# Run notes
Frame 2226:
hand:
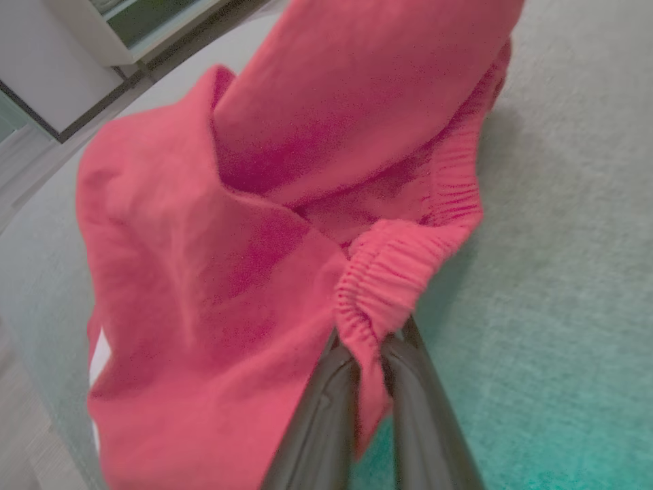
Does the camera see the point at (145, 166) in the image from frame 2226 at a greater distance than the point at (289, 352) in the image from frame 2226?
Yes.
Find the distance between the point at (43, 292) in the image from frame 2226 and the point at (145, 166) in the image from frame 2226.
Approx. 227 mm.
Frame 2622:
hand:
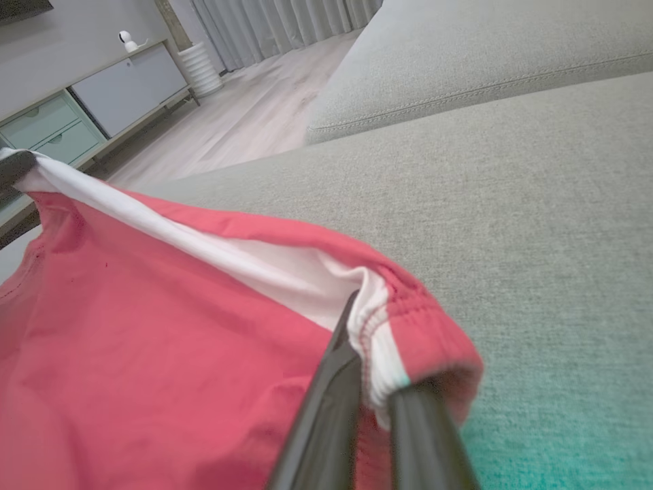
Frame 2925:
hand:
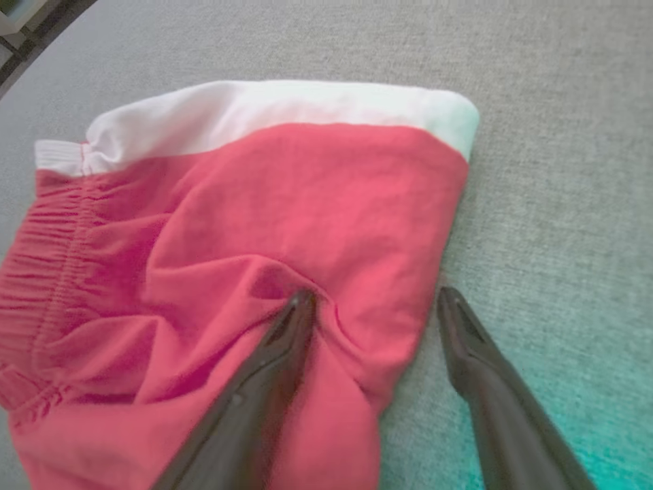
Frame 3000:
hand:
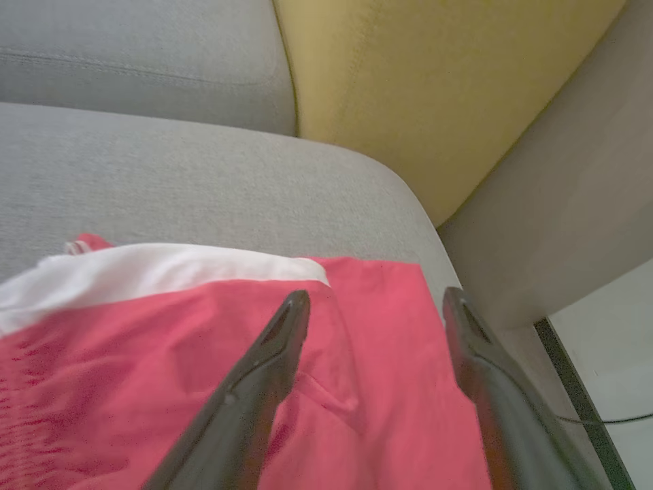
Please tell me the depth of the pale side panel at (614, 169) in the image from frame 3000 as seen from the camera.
Approx. 359 mm.
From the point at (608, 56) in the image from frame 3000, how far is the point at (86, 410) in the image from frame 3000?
Approx. 552 mm.
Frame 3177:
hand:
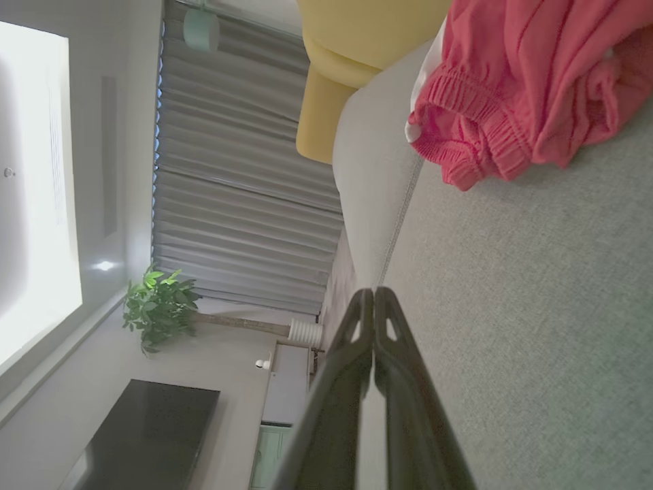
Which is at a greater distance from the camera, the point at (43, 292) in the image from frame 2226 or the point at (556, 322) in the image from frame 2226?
The point at (43, 292) in the image from frame 2226.
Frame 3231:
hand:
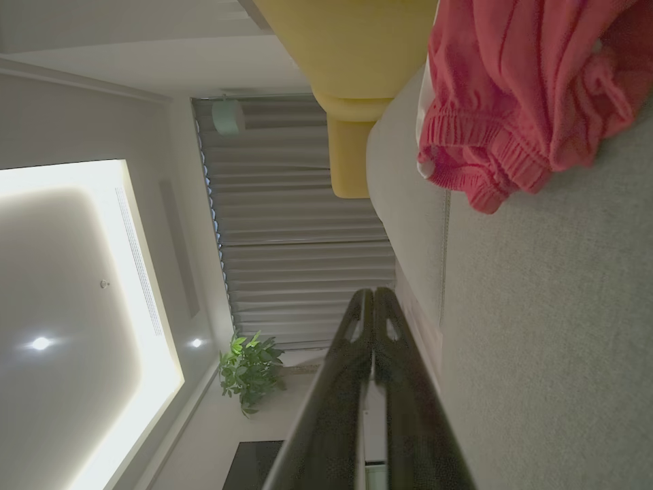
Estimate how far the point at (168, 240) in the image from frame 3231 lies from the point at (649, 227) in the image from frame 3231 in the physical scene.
Approx. 3905 mm.
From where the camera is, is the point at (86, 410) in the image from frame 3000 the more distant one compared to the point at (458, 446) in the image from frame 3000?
No.
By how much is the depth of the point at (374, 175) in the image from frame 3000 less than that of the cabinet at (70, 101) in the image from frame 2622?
1633 mm.
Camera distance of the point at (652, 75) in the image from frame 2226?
Approx. 127 mm.
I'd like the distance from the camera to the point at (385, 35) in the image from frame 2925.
Approx. 160 mm.
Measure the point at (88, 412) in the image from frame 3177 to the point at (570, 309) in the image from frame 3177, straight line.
Approx. 3332 mm.
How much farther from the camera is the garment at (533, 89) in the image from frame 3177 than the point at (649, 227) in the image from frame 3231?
24 mm.
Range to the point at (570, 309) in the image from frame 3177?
Approx. 137 mm.
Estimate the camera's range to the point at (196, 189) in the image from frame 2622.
Approx. 342 mm.
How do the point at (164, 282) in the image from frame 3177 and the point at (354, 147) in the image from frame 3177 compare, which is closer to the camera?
The point at (354, 147) in the image from frame 3177.
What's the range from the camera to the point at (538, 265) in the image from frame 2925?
Approx. 89 mm.
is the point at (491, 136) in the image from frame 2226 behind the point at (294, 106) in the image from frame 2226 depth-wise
Yes.
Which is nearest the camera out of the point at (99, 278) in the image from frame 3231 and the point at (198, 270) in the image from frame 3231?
The point at (99, 278) in the image from frame 3231.
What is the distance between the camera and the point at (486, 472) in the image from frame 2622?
Approx. 82 mm.
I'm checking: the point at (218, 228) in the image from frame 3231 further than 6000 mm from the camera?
No.
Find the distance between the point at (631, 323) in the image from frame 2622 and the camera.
Approx. 93 mm.
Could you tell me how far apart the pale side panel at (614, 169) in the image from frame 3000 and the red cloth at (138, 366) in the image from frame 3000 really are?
Approx. 492 mm.
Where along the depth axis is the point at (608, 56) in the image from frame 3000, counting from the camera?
Approx. 355 mm.
